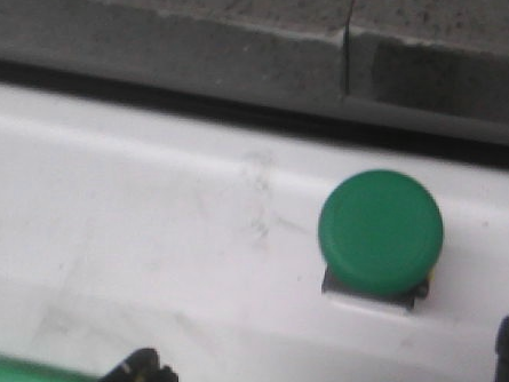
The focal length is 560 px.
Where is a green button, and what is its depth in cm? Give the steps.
Pixel: (382, 230)
Opposite edges: (319, 220), (441, 244)
Size in the image = √((441 - 319)² + (244 - 220)²) = 124 px
True size ≈ 3.8 cm
Depth = focal length × true size / size in the image = 560 × 3.8 / 124 = 17.2 cm
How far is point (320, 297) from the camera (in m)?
0.24
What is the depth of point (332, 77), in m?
0.19
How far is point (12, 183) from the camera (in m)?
0.26
